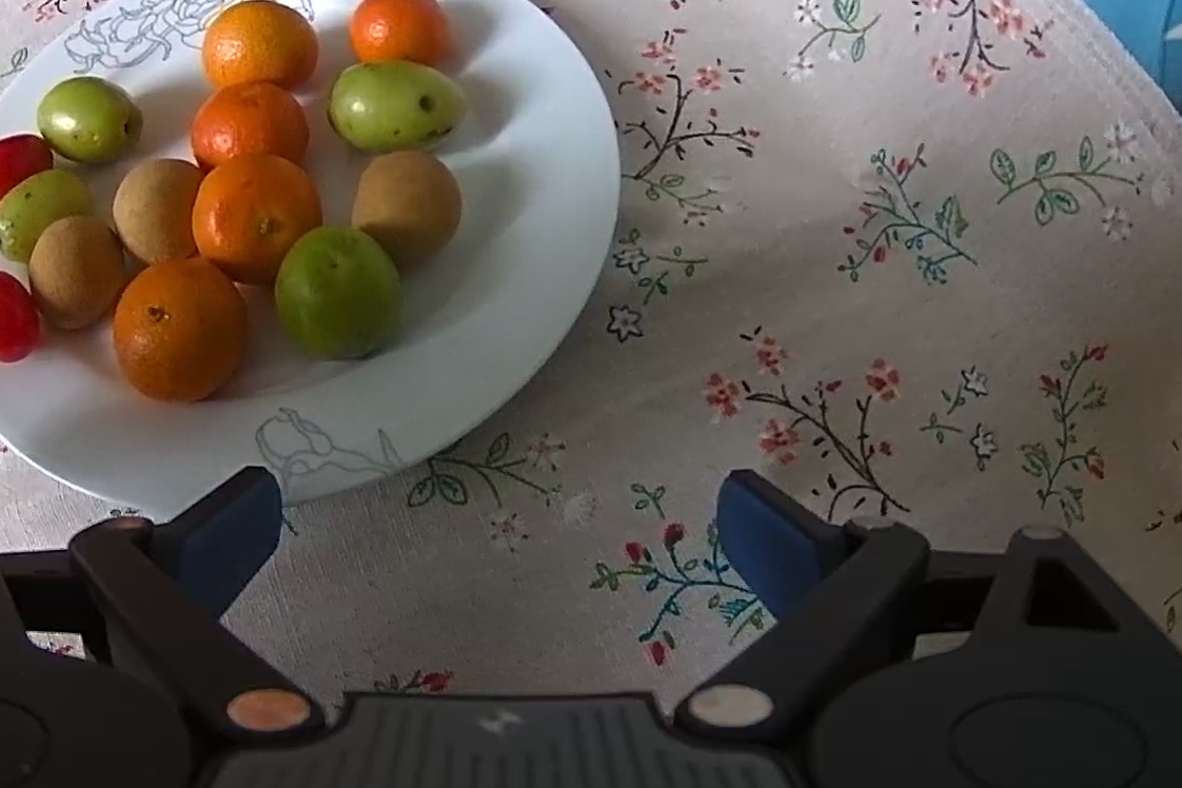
In a list sorted by decreasing x-coordinate, would an object exactly at the image centre come after or before the large orange seen at <259, 202>? before
From which side should air be blown at the large orange seen at <259, 202> to move it toward the photo's middle, left or right? left
